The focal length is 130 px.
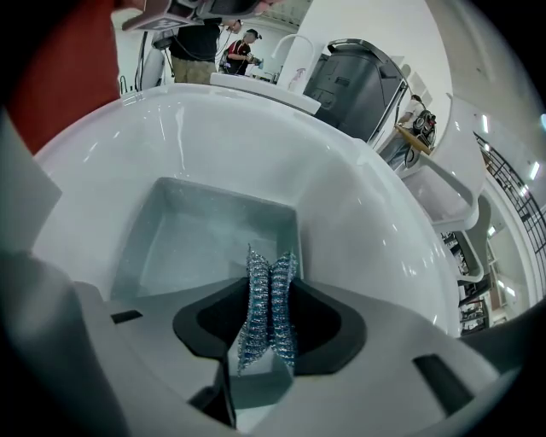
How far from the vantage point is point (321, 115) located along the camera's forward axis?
737 millimetres

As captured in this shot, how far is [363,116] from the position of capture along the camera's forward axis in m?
0.62

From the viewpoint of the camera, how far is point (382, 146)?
77.0 cm

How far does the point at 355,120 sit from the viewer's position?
647mm

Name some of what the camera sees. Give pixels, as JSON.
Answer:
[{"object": "scrubber", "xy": [270, 317]}]
